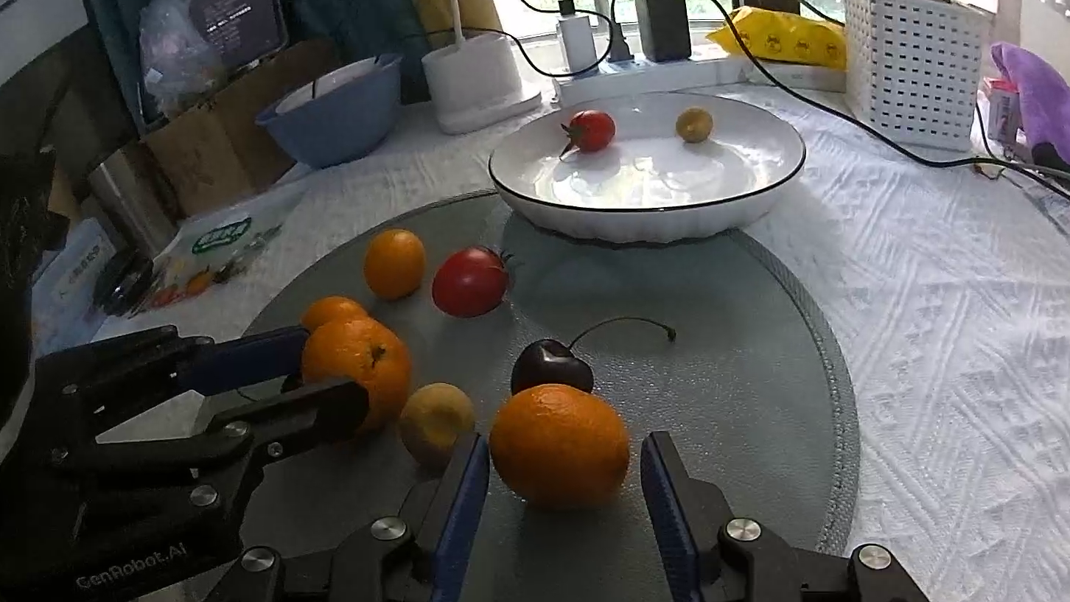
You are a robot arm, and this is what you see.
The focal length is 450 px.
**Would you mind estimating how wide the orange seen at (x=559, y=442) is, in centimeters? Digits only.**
3.6

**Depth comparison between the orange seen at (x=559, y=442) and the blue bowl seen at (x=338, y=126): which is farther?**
blue bowl

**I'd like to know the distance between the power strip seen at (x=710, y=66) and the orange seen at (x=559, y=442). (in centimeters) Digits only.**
39.1

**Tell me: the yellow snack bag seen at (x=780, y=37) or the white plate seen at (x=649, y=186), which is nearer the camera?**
white plate

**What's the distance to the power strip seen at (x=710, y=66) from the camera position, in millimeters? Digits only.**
356

